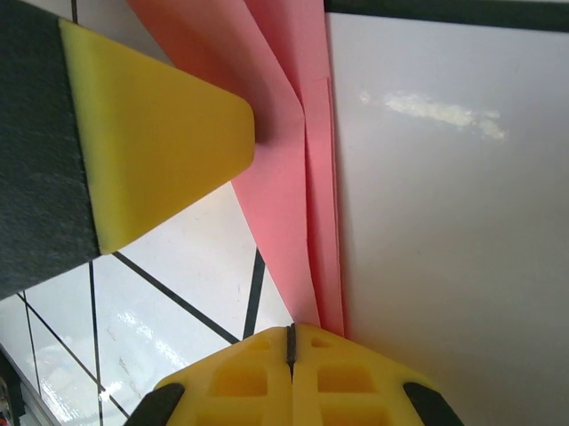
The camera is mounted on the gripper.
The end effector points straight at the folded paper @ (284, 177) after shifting zero centimetres to the left and four centimetres up.
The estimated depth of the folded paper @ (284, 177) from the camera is nine centimetres.
